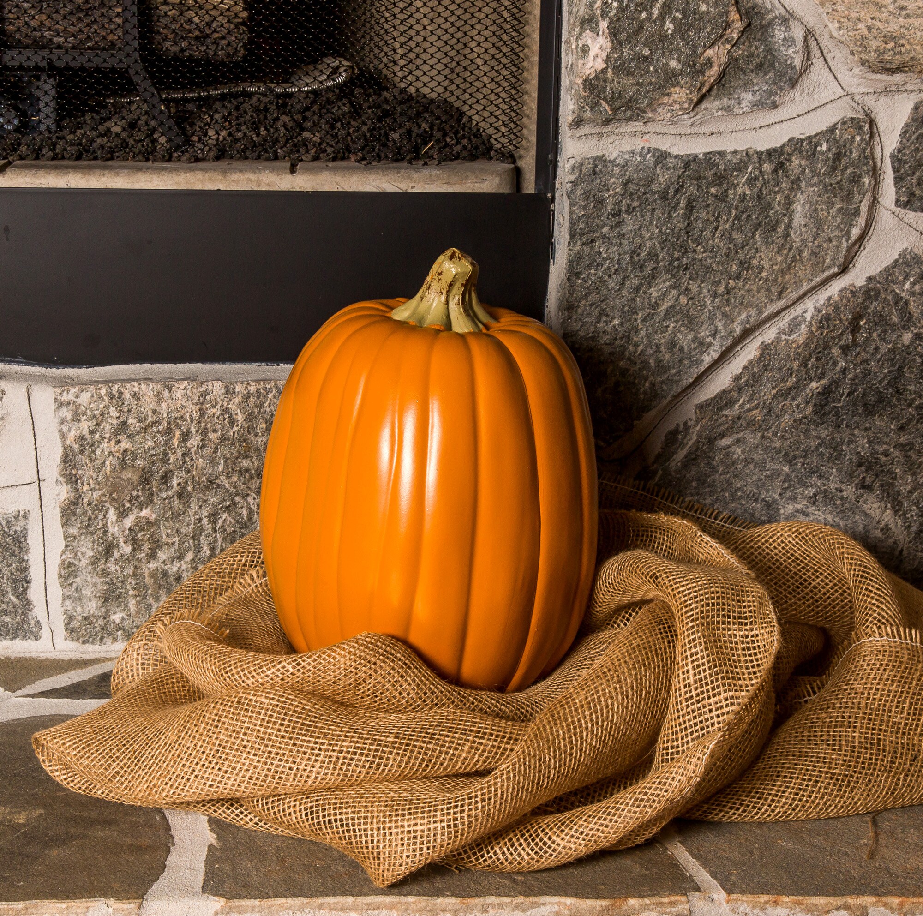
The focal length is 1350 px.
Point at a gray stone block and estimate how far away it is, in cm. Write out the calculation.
Pixel: (698, 256)
Endpoints: (571, 347), (867, 128)
Span in the image = √((867 - 571)² + (347 - 128)²) = 368 px
Actual span ≈ 32.0 cm
Distance = focal length · actual span / span in the image = 1350 · 32.0 / 368 = 117.4 cm
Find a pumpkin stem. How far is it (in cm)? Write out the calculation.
Pixel: (447, 296)
Endpoints: (410, 323), (476, 271)
Span in the image = √((476 - 410)² + (323 - 271)²) = 84 px
Actual span ≈ 6.3 cm
Distance = focal length · actual span / span in the image = 1350 · 6.3 / 84 = 101.2 cm
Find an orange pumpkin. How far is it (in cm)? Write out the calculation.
Pixel: (434, 485)
Endpoints: (441, 256), (456, 680)
Span in the image = √((456 - 441)² + (680 - 256)²) = 424 px
Actual span ≈ 31.0 cm
Distance = focal length · actual span / span in the image = 1350 · 31.0 / 424 = 98.7 cm
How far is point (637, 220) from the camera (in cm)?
116.1
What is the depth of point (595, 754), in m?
0.908
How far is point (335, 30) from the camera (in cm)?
124.0
